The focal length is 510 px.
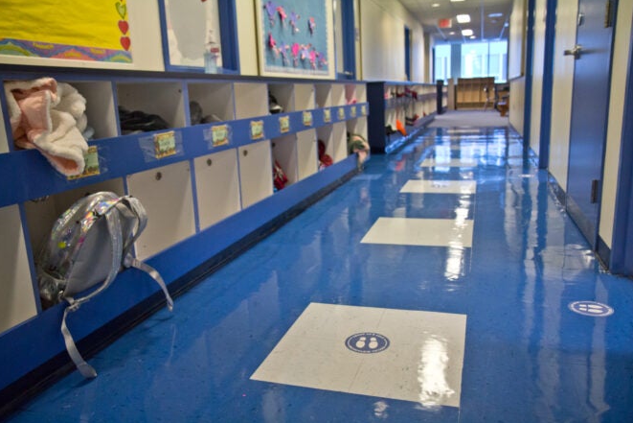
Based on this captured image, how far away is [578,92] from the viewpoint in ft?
11.0

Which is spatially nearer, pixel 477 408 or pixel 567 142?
pixel 477 408

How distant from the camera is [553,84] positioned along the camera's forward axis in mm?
5057

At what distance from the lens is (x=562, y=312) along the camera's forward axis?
2.11 metres

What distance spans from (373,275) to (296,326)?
2.22 feet

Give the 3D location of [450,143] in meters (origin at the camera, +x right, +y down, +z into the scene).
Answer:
(2.38, -1.21, 8.97)

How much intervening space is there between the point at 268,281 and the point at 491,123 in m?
12.0

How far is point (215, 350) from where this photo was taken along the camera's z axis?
1948 mm

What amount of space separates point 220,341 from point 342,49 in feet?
20.2

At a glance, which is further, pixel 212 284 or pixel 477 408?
pixel 212 284

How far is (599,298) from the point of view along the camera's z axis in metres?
2.23

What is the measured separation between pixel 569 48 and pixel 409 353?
3.20 metres

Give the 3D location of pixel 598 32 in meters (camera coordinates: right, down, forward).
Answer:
(1.58, -1.01, 2.84)

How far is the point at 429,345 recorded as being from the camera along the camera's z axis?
1875 mm

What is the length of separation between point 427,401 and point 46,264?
4.83 ft

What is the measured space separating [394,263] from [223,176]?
3.99 feet

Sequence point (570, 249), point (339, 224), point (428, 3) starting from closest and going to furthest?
point (570, 249), point (339, 224), point (428, 3)

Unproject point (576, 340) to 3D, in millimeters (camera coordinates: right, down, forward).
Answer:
(963, 480, 1870)

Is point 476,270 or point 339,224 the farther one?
point 339,224

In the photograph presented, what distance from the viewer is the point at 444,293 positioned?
2371 mm

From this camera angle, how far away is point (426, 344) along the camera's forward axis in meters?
1.88

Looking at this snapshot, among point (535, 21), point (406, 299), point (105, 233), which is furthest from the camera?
point (535, 21)

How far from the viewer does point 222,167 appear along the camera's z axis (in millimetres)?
3215
